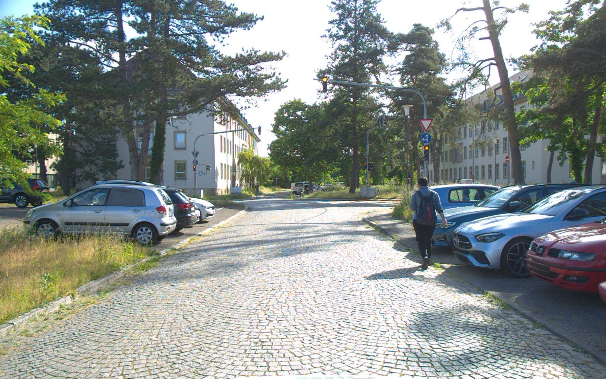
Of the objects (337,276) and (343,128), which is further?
(343,128)

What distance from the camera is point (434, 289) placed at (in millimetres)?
7663

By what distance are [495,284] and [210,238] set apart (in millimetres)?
9522

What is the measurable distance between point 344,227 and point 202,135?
121ft

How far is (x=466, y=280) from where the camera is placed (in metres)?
8.45

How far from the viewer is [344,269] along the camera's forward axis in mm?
9101

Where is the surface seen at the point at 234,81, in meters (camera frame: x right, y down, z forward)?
(-4.51, -6.15, 31.37)

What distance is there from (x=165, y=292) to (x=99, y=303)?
90 cm

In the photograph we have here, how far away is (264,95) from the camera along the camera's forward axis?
1301 inches

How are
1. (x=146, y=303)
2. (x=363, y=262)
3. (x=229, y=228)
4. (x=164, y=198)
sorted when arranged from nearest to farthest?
(x=146, y=303)
(x=363, y=262)
(x=164, y=198)
(x=229, y=228)

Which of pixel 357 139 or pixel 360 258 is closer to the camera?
pixel 360 258

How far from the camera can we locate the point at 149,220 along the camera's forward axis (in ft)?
42.7

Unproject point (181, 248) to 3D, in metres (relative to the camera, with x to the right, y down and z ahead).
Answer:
(-3.27, 1.51, 13.15)

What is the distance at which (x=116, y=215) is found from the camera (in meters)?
13.0

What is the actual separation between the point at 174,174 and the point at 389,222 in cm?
4705

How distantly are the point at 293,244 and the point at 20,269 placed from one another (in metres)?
6.55

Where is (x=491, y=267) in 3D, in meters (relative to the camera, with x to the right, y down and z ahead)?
(3.09, 1.29, 8.56)

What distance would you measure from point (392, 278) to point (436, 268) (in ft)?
5.40

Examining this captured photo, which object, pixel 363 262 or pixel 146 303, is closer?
pixel 146 303

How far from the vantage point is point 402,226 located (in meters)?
17.3

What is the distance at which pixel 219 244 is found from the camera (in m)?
13.3

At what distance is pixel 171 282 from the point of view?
822cm

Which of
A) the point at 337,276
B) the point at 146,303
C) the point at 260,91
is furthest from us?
the point at 260,91
